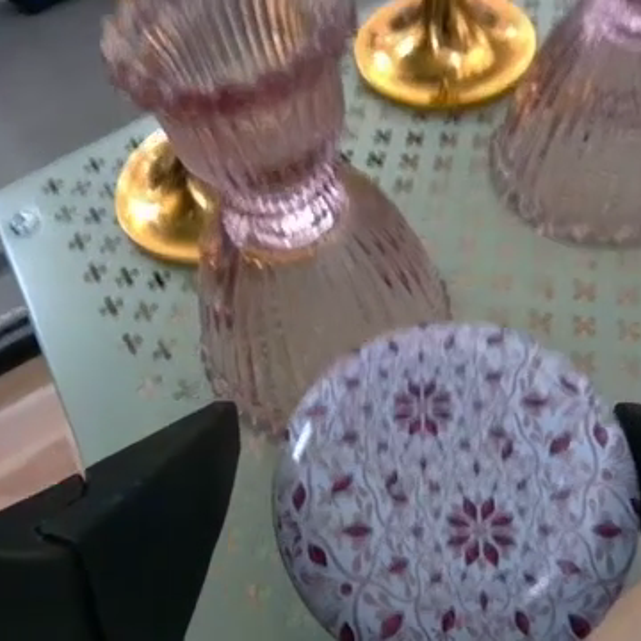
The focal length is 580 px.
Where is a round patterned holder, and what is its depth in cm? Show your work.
Location: (454, 506)
Endpoints: (276, 482), (636, 482)
Apparent size = 636 − 276 = 360 px
Physical size ≈ 5.7 cm
Depth = focal length × physical size / apparent size = 580 × 5.7 / 360 = 9.2 cm
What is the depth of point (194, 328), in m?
0.167
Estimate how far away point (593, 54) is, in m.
0.151
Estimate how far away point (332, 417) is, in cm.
9.6
